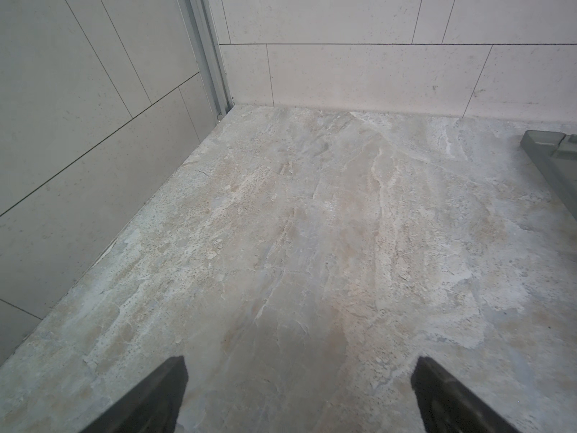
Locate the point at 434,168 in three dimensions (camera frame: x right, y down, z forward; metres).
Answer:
(0.163, -0.049, 0.263)

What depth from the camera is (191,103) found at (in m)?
0.39

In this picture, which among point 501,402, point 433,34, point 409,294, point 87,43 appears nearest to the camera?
point 501,402

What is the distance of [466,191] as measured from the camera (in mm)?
235

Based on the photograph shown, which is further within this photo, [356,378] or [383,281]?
[383,281]

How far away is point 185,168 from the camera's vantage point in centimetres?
32.0

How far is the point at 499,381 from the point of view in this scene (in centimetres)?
13.3

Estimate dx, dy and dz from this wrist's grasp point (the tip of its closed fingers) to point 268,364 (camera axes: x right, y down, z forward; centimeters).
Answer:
(-1.8, 3.6, 6.2)

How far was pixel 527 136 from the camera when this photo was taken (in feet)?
0.86

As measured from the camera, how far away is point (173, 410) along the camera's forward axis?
0.08 meters

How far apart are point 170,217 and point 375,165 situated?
0.23 m

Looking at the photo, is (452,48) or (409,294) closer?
(409,294)

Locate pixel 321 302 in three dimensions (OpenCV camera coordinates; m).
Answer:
(0.025, 0.061, 0.178)

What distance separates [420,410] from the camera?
0.08m

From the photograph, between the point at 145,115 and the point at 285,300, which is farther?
the point at 145,115

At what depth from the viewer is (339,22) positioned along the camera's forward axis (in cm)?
34.1

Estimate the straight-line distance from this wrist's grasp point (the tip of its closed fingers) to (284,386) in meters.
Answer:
0.07

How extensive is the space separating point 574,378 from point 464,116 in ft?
1.10

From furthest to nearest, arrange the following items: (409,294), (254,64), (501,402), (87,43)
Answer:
(254,64), (87,43), (409,294), (501,402)

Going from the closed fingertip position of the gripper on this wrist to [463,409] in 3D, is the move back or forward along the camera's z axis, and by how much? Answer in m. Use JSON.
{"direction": "back", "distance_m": 0.032}

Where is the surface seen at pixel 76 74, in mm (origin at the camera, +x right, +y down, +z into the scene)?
(-200, -126, 246)

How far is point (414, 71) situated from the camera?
0.35 metres

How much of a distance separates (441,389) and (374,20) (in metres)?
0.40

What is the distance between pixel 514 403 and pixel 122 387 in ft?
0.77

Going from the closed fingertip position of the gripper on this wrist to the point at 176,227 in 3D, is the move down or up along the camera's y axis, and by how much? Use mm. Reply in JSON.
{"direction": "up", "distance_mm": 43}

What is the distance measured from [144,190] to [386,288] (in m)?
0.30

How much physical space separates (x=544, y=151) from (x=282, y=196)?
11.67 inches
